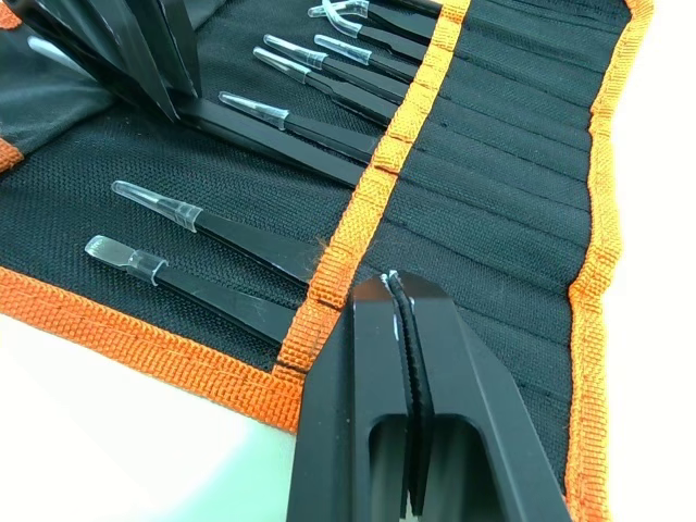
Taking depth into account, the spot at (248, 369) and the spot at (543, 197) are 9.7cm apart.
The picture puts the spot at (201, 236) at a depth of 11.0cm.
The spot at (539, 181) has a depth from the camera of 13.4cm.
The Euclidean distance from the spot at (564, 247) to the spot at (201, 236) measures 9.7cm.
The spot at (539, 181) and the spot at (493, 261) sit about 3.8cm from each other.
